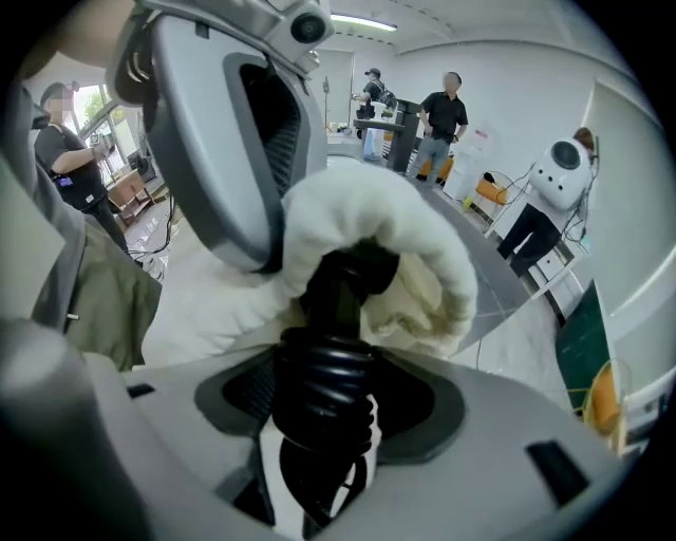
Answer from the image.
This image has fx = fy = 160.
Comparing the spot at <459, 197> with the spot at <437, 161>, the object at greater depth is the spot at <459, 197>.
Of the spot at <332, 145> and the spot at <447, 188>, the one in front from the camera's view is the spot at <332, 145>.
As for the spot at <458, 187> and the spot at <405, 162>, the farther away is the spot at <458, 187>.
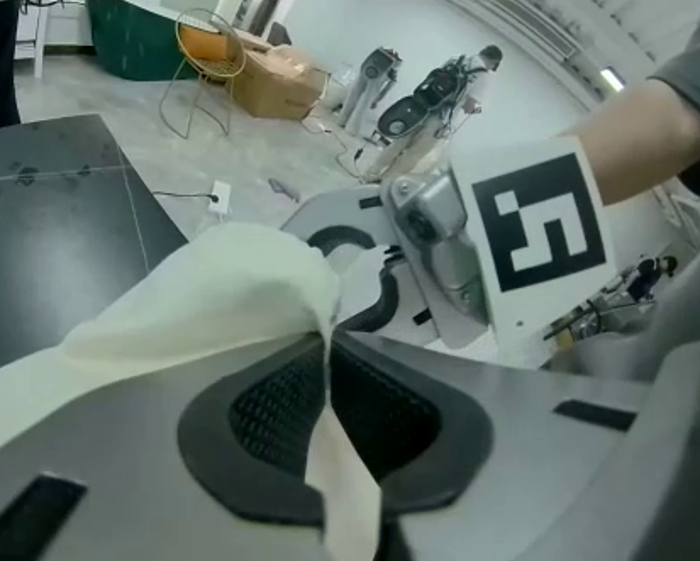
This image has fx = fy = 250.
Comparing the spot at <361, 29> with the spot at <221, 48>, the object at greater depth is the spot at <361, 29>.
Of the spot at <546, 95> and the spot at <238, 4>, the one in front from the camera's view is the spot at <238, 4>.
As for the spot at <529, 60> and the spot at <417, 333>, the farther away is the spot at <529, 60>.
